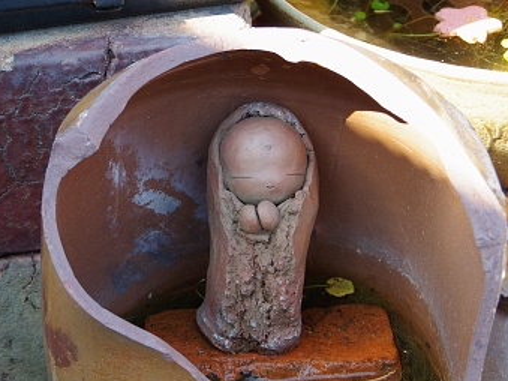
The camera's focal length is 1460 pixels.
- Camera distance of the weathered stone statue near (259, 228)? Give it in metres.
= 1.131
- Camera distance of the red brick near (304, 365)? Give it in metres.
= 1.199
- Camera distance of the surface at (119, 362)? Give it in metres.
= 0.961
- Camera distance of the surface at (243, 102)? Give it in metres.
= 1.177
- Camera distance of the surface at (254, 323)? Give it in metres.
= 1.185
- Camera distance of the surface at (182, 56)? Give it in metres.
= 1.069
